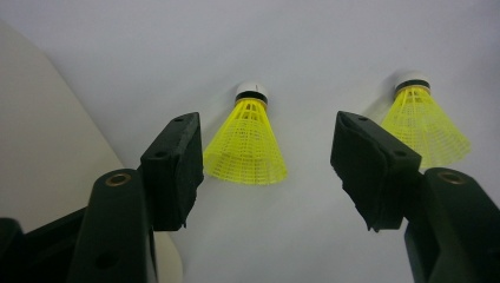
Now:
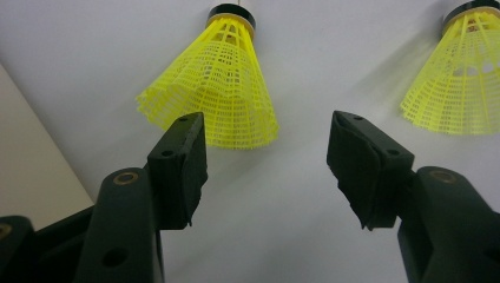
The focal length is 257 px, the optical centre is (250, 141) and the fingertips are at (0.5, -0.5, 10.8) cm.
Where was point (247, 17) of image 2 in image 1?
[262, 98]
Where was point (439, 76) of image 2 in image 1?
[395, 127]
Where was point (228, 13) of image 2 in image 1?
[249, 97]
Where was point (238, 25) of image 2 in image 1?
[257, 104]
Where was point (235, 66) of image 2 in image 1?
[256, 136]
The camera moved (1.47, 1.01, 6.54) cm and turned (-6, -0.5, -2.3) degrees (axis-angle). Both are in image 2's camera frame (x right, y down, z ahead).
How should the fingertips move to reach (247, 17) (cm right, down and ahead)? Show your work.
Same point in image 1: (262, 98)
Lens distortion: small
With the camera's turn undone = (262, 98) rotated by (6, 0.5, 2.3) degrees = (267, 70)
Disparity in y = 70 − 17 = 53 px
Pixels from centre = 70 − 141 = -71 px
Depth = (focal length × move down − pixels from centre × move ahead) / disparity = (257 × 1.01 − (-71) × 6.54) / 53 = (259.57 − (-464.34)) / 53 = 723.91 / 53 = 13.7 cm
Right of the camera = (x − centre x) × depth / focal length = (247 − 250) × 13.7 / 257 = -0.2 cm
Down from the camera = (y − centre y) × depth / focal length = (17 − 141) × 13.7 / 257 = -6.6 cm
From the fingertips = (right, down, depth) − fingertips = (-0.2, -6.6, 13.7) − (0.5, -0.5, 10.8) = (-0.7, -6.1, 2.9) cm
Would the fingertips close on that exact spot? no
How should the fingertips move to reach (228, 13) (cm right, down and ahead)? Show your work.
Same point in image 1: (249, 97)
Lens distortion: small
With the camera's turn undone = (249, 97) rotated by (6, 0.5, 2.3) degrees = (254, 69)
Disparity in y = 69 − 13 = 56 px
Pixels from centre = 69 − 141 = -72 px
Depth = (focal length × move down − pixels from centre × move ahead) / disparity = (257 × 1.01 − (-72) × 6.54) / 56 = (259.57 − (-470.88)) / 56 = 730.45 / 56 = 13.0 cm
Right of the camera = (x − centre x) × depth / focal length = (228 − 250) × 13.0 / 257 = -1.1 cm
Down from the camera = (y − centre y) × depth / focal length = (13 − 141) × 13.0 / 257 = -6.5 cm
From the fingertips = (right, down, depth) − fingertips = (-1.1, -6.5, 13.0) − (0.5, -0.5, 10.8) = (-1.6, -6.0, 2.2) cm
Would the fingertips close on that exact spot? no
